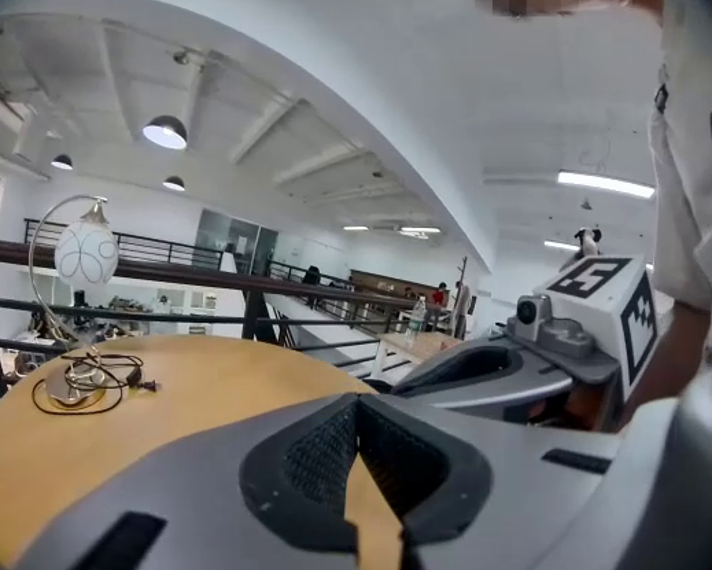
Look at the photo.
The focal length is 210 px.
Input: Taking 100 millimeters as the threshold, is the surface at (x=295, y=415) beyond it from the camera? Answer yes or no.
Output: no
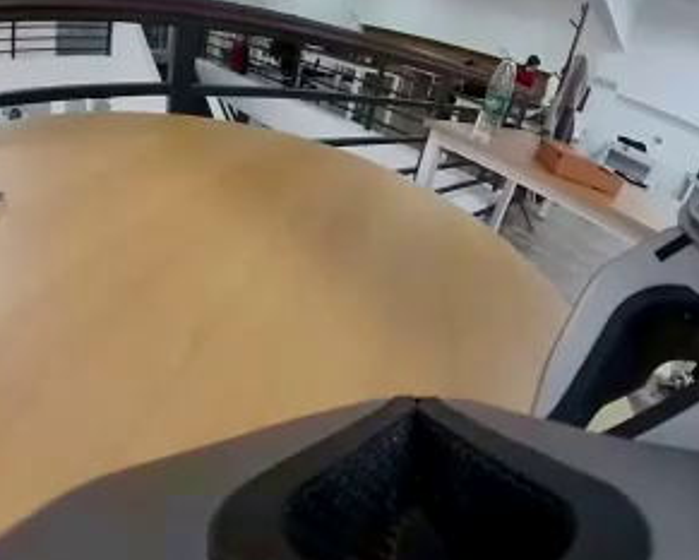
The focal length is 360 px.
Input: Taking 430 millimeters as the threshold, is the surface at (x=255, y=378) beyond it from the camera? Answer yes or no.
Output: no
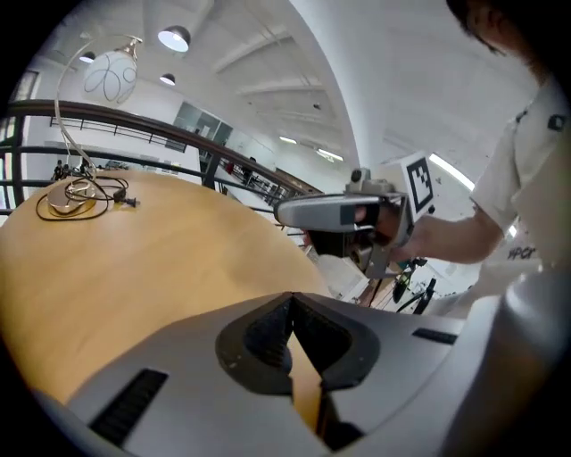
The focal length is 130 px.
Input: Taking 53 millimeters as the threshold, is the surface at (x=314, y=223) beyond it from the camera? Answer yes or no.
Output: yes
